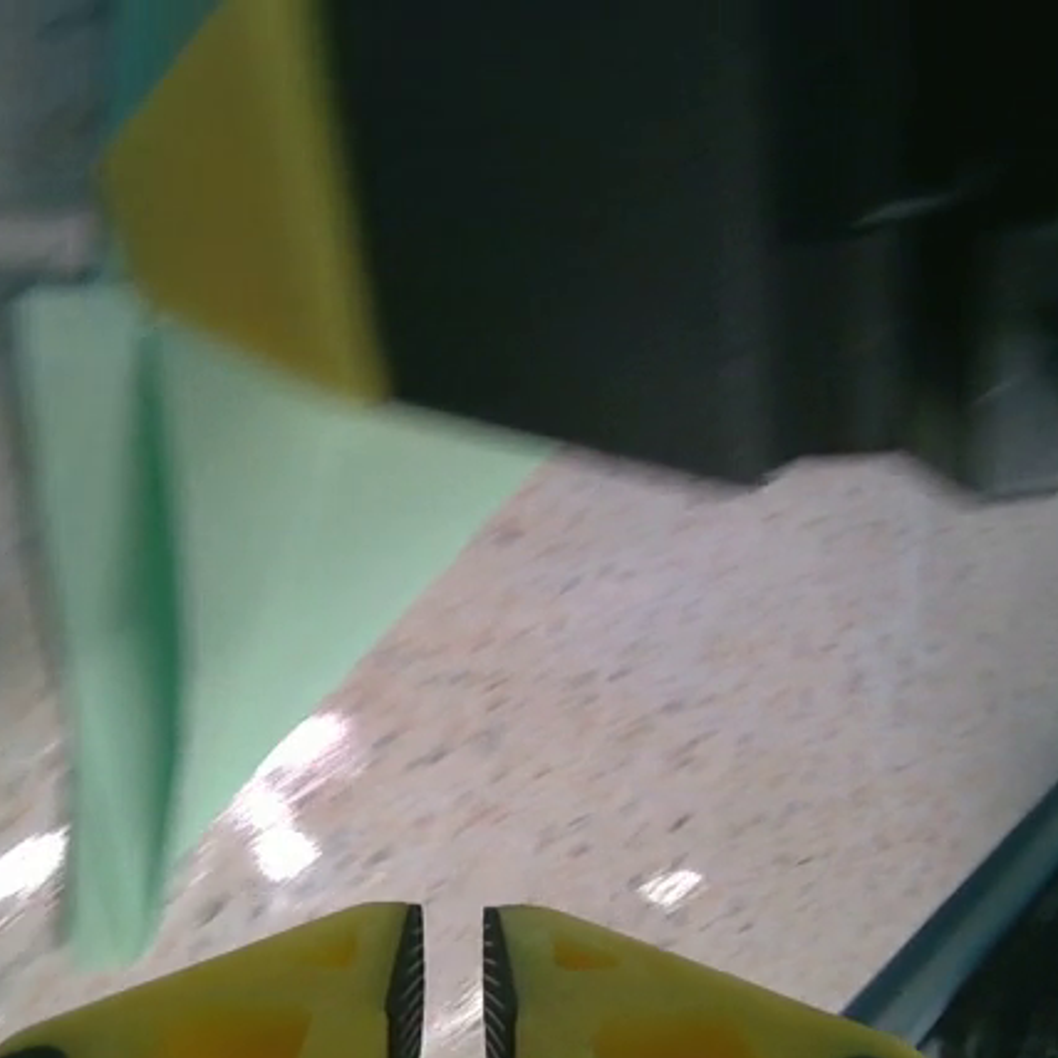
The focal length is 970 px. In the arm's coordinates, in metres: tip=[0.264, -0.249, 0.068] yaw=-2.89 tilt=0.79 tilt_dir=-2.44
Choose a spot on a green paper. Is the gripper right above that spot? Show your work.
Green paper: at (239, 521)
Going straight down, the gripper lands at: (183, 789)
Error right in the image ≈ 0.010 m
Error up in the image ≈ 0.038 m
Image right, in the arm's axes = (cos(yaw), sin(yaw)) = (cos(-2.89), sin(-2.89)) = (-0.969, -0.249)
Image up, in the arm's axes = (-sin(yaw), cos(yaw)) = (0.249, -0.969)
Move = error right × image right + error up × image up = 0.010 × (-0.969, -0.249) + 0.038 × (0.249, -0.969) = (0.000, -0.039) m
Target = tip + move = (0.264, -0.249) + (0.000, -0.039) = (0.264, -0.288) m
Distance to move = √(0.000² + (-0.039)²) = 0.039 m
Lined up (within 0.02 m)? 0.039 ≥ 0.02, so no
